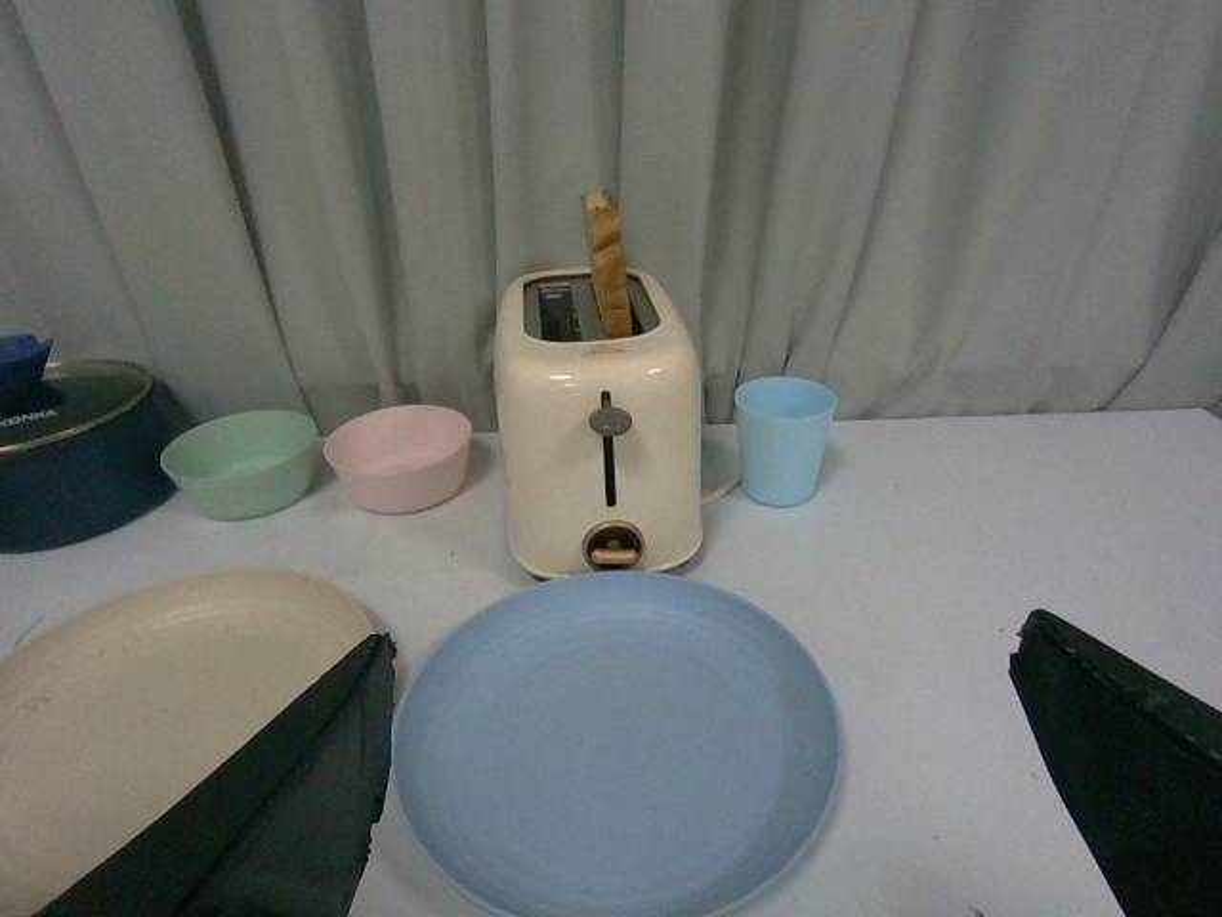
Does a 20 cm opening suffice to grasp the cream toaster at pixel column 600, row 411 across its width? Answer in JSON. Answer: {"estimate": true}
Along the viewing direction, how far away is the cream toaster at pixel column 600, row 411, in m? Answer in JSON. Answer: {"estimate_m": 0.430}
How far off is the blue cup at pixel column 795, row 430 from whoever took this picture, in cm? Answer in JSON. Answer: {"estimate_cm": 56.1}
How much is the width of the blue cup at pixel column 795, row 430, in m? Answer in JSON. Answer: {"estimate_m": 0.066}
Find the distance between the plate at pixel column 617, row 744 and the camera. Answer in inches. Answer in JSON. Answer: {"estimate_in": 15.7}
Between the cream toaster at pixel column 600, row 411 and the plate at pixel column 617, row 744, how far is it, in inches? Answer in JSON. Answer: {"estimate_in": 7.1}
